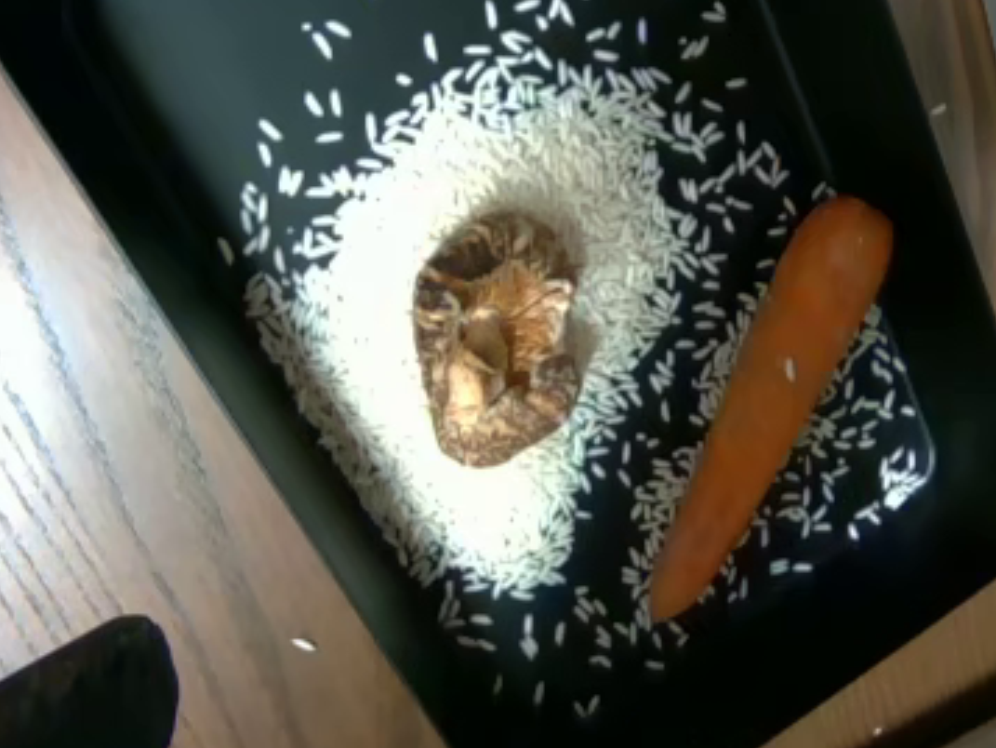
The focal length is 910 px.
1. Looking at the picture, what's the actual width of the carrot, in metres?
0.025 meters.
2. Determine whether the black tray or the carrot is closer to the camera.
The black tray.
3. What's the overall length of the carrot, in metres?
0.132 meters.
